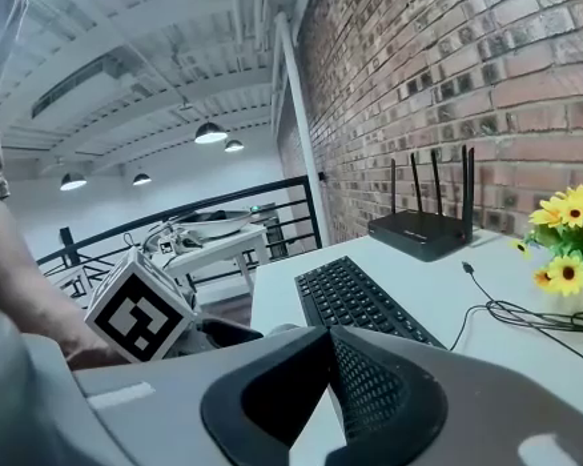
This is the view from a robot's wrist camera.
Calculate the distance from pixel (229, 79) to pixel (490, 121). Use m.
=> 3.751 meters
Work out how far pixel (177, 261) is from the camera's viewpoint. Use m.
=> 0.846 meters
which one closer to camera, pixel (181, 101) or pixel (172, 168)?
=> pixel (181, 101)
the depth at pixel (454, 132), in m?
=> 0.402 meters
